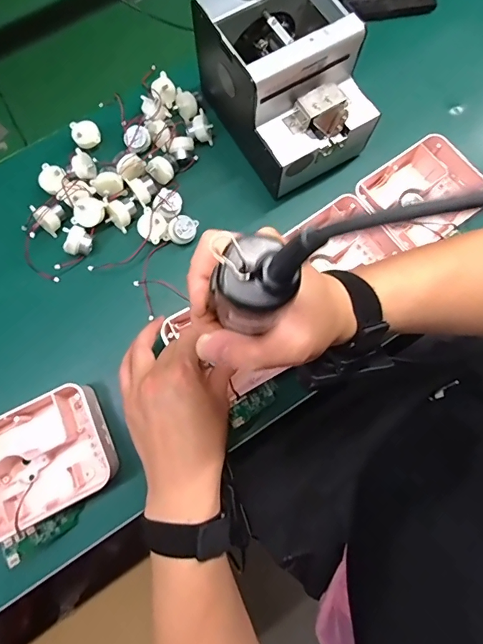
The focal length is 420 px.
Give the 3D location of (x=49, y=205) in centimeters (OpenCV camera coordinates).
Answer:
(-22.3, -13.7, 45.6)

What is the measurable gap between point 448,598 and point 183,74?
0.672 meters

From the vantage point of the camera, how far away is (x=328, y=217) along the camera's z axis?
1.490 feet

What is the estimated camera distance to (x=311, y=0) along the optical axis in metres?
0.383

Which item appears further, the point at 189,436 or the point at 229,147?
the point at 229,147

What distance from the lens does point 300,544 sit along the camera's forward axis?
52.4 cm

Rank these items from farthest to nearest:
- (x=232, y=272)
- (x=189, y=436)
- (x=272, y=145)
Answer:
1. (x=272, y=145)
2. (x=189, y=436)
3. (x=232, y=272)

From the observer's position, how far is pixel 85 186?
1.495 ft

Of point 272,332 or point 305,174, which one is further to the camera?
point 305,174

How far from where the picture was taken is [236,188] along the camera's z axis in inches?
19.06

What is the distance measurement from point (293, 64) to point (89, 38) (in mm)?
454

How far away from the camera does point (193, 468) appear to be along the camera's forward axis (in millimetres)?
331

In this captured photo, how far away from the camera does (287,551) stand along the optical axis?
0.528 m

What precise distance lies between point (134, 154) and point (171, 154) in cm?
4.4

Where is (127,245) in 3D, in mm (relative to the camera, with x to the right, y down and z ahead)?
(-132, -91, 466)

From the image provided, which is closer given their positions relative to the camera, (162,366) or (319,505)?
(162,366)

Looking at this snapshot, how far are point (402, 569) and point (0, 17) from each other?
848mm

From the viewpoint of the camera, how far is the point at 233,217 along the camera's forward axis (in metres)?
0.483

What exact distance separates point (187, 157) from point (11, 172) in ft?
0.771

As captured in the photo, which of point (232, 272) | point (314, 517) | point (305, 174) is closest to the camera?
point (232, 272)

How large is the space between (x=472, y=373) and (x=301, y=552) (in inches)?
11.12

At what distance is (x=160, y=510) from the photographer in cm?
33.5

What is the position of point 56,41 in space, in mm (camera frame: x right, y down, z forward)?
(-301, -454, 591)
